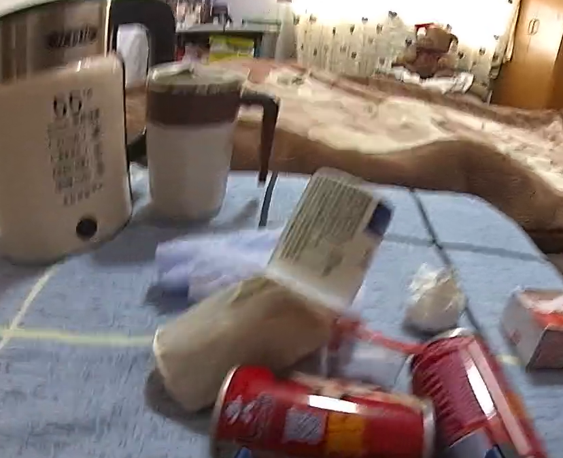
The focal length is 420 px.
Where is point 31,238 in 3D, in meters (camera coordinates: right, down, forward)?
(-0.217, -0.007, 0.317)

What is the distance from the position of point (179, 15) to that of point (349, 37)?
1065 millimetres

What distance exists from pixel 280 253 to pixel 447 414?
0.346 ft

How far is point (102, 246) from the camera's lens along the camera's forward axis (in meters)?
0.343

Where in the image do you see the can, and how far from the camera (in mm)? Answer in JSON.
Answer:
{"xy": [324, 433], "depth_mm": 139}

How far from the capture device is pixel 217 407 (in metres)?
0.149

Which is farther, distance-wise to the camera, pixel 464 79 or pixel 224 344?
pixel 464 79

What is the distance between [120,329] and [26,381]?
7.1 cm

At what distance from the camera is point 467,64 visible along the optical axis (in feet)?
7.993

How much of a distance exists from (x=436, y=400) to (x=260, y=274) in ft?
0.331

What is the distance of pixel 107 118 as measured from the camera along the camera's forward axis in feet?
1.070

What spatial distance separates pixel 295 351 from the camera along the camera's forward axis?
0.190 m

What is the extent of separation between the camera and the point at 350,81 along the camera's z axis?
1686 mm

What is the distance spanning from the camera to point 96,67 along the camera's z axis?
30.3cm

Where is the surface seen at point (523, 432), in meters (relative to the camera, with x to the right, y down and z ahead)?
(0.098, 0.080, 0.135)

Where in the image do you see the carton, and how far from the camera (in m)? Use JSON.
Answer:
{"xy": [328, 239], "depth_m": 0.190}

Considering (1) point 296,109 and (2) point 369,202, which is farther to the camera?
(1) point 296,109

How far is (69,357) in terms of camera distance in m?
0.226

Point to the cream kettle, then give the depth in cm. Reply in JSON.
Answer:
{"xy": [56, 154], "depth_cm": 29.9}

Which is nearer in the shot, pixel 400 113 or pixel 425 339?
pixel 425 339
